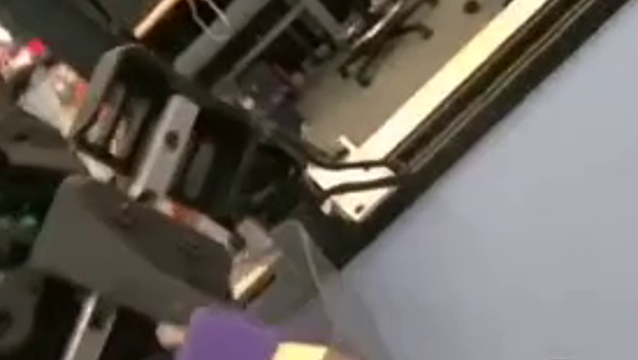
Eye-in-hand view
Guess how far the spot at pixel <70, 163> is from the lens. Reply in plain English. 31.9 centimetres from the camera.
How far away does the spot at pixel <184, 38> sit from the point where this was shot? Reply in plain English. I'd say 392.8 centimetres.
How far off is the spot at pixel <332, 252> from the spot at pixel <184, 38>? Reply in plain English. That's roughly 349.2 centimetres.
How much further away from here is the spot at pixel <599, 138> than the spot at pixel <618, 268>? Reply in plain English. That's about 10.1 centimetres.
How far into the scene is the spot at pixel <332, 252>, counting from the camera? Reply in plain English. About 59.9 centimetres from the camera.
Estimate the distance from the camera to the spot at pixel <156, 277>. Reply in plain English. Estimated at 18.7 centimetres.
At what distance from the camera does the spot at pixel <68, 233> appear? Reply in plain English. 19.4 centimetres, roughly.
